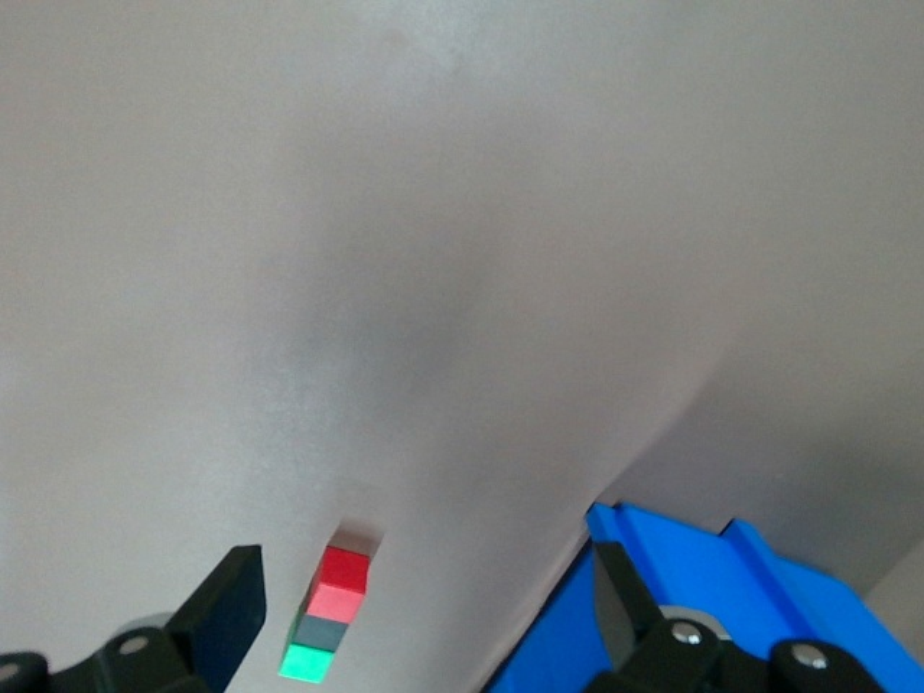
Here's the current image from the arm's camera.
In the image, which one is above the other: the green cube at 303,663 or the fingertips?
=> The fingertips appear above the green cube at 303,663 in the image.
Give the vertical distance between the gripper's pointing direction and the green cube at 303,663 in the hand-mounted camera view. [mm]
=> In the gripper frame, the vertical correction needed to align with the green cube at 303,663 is 217 mm down.
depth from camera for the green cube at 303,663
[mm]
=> Along the camera's viewing axis, the green cube at 303,663 is 435 mm out.
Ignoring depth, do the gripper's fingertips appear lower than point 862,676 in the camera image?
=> No.
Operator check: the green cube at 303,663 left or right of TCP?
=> In the photo, the green cube at 303,663 is found to the left of the gripper.
